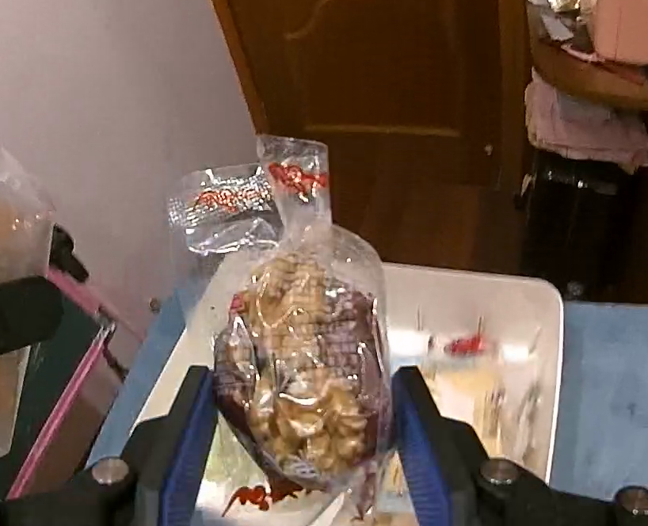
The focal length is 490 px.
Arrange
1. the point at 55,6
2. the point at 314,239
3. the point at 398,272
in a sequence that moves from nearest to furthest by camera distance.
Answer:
the point at 314,239 → the point at 398,272 → the point at 55,6

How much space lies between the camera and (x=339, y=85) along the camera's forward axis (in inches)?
58.09

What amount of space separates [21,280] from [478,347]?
1.213 ft

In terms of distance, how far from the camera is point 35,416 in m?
0.619

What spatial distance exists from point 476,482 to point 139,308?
1.295m

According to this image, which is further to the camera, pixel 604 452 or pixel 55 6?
pixel 55 6

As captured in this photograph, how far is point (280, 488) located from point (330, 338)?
0.040 meters

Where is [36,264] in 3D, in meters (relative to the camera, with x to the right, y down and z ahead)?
(-0.083, 0.001, 0.123)

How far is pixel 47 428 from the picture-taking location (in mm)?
629

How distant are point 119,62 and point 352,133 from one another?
81.3 centimetres

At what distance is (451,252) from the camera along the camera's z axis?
1.423 meters

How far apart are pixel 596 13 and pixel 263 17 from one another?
102.1 centimetres

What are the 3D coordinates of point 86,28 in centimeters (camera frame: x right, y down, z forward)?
(-54.1, -54.0, 92.4)

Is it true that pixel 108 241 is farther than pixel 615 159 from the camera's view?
Yes

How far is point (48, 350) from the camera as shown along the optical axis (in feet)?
2.144

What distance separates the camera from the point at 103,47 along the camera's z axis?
98.7cm

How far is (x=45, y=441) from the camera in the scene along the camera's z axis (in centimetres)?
62.1

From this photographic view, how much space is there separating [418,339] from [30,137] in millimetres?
867

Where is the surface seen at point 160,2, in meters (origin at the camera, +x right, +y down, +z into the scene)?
(-0.438, -0.706, 1.127)

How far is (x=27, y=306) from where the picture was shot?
0.117m

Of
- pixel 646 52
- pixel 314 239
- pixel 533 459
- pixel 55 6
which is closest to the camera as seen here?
pixel 314 239

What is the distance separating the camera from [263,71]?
4.984 ft

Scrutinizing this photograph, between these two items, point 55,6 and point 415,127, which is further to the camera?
point 415,127
